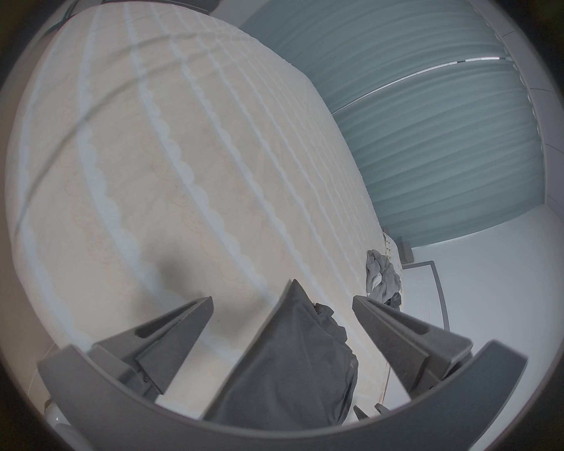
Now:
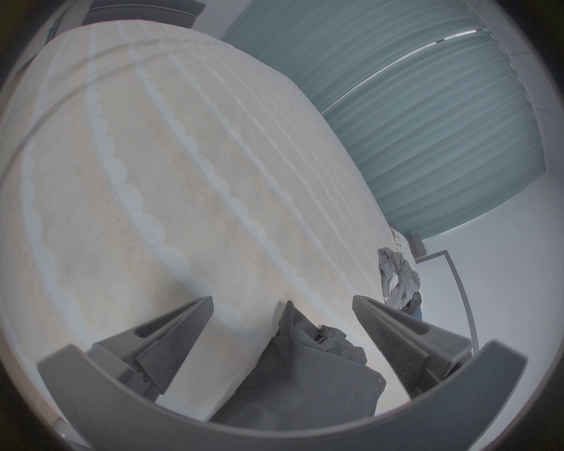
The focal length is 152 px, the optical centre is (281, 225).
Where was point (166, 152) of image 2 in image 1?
[220, 160]
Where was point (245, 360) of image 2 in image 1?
[268, 315]
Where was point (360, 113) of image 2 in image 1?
[370, 119]
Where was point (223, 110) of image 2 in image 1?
[256, 120]
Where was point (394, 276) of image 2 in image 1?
[378, 275]
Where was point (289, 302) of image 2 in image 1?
[294, 280]
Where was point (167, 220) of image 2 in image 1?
[226, 215]
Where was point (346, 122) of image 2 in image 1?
[354, 126]
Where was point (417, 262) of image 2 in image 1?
[404, 267]
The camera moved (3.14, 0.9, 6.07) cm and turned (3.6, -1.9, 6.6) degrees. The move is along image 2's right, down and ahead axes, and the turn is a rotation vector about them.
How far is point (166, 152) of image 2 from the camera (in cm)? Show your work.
Same point in image 1: (220, 160)
Lens distortion: too large to triangulate
Depth by eye ≈ 11.1 cm
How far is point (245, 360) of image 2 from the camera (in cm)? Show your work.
Same point in image 1: (268, 315)
Lens distortion: too large to triangulate
Depth by eye ≈ 9.5 cm
